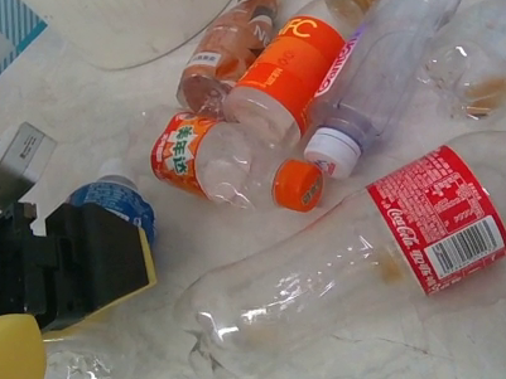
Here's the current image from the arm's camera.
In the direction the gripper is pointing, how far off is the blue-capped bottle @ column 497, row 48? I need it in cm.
21.0 cm
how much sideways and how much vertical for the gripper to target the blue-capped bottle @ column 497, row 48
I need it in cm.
right by 12.1 cm and up by 0.1 cm
